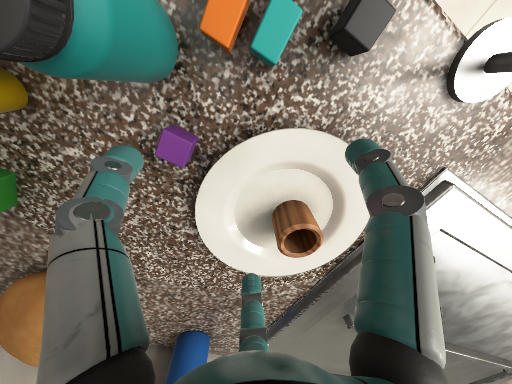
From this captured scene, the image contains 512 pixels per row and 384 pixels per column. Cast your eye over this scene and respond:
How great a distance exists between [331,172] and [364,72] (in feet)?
0.345

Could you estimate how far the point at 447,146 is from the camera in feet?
0.747

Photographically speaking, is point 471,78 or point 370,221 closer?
point 370,221

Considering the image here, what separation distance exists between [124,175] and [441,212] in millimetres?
366

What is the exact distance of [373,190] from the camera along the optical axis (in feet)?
0.253

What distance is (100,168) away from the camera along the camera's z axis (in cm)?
8.2

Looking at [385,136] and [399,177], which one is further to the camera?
[385,136]

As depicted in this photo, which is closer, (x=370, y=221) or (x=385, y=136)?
(x=370, y=221)

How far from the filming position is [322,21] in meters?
0.162

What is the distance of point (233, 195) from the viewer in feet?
0.760

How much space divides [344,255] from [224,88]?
0.315 metres

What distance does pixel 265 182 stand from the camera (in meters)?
0.232

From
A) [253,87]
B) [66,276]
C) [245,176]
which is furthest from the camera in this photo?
[245,176]

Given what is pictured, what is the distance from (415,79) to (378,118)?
1.82 inches

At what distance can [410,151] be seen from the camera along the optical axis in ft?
0.749

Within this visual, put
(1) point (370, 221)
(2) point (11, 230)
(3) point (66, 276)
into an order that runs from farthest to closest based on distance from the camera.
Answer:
(2) point (11, 230)
(1) point (370, 221)
(3) point (66, 276)

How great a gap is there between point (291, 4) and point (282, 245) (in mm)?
221

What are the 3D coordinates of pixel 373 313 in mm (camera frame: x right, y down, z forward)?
(30, 31, 46)

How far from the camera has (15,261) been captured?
28.1 centimetres

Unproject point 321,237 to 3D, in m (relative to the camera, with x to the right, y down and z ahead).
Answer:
(0.077, 0.054, 0.214)

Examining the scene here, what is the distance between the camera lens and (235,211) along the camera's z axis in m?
0.251

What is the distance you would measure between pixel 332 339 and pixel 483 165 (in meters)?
0.482

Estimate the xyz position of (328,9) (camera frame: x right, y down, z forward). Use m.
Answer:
(0.063, -0.159, 0.158)
